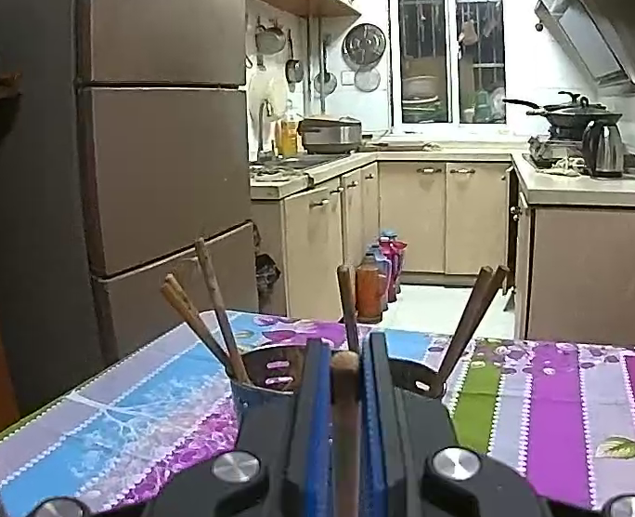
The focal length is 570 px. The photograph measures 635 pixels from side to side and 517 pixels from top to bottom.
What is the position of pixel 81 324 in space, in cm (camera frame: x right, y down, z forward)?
(-47.1, 13.5, 106.4)

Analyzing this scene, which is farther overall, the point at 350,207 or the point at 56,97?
the point at 350,207

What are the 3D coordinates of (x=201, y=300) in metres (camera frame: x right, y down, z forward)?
(-0.266, 0.099, 1.296)

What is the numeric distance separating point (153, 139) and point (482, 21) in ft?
9.67

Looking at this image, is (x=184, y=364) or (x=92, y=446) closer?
(x=92, y=446)

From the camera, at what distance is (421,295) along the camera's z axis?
10.446ft

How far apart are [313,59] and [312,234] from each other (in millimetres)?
1795

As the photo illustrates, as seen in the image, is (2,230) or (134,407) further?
(2,230)

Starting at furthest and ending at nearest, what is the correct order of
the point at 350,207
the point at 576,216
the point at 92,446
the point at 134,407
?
the point at 350,207
the point at 576,216
the point at 134,407
the point at 92,446

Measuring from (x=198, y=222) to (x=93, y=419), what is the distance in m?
0.73

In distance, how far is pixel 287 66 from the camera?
323.1 centimetres

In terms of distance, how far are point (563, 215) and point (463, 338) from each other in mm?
1454

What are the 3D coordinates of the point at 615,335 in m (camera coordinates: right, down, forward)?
(0.960, 0.263, 1.663)

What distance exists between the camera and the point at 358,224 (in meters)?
2.86

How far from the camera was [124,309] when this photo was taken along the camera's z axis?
41.76 inches

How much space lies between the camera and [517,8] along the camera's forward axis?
3.22m

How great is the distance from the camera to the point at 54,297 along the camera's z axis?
42.27 inches

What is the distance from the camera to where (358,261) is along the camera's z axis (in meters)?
2.89

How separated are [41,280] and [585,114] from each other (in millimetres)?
1899

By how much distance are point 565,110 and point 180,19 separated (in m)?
1.65

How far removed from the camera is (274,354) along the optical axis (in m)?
0.43

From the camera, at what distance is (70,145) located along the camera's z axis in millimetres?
973

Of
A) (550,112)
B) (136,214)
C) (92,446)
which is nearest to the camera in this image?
(92,446)
